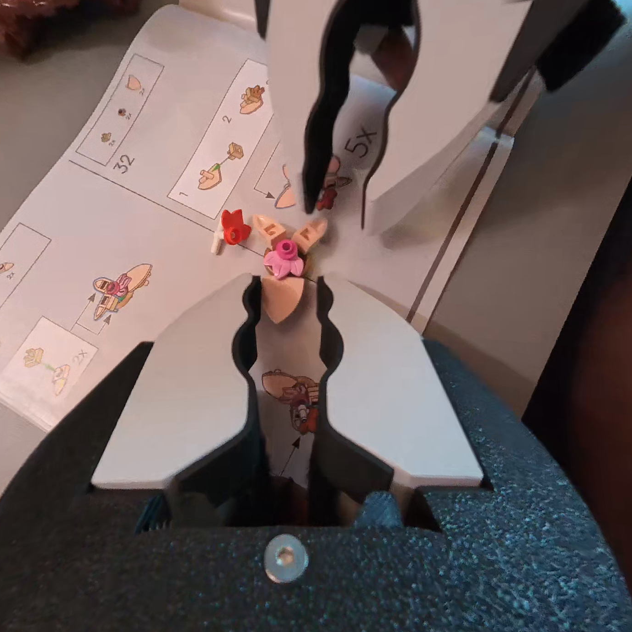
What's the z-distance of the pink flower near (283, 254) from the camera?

Roughly 14.0 centimetres from the viewpoint.

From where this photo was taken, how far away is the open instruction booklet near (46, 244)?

Roughly 14.9 centimetres.

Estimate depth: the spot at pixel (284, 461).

13.4 centimetres or so.

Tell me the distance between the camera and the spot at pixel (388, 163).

Around 11.2 centimetres.

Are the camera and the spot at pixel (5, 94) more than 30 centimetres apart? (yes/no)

no

